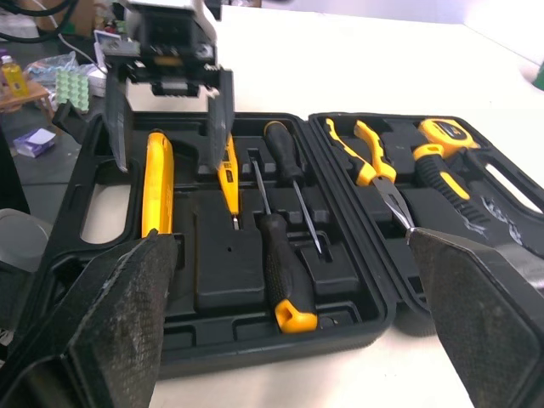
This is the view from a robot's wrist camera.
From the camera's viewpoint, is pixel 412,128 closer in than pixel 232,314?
No
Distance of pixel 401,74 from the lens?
0.507 m
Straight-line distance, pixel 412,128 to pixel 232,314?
0.261 m
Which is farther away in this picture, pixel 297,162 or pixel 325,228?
Pixel 297,162
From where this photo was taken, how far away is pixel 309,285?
0.192 m
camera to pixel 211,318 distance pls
0.184 m
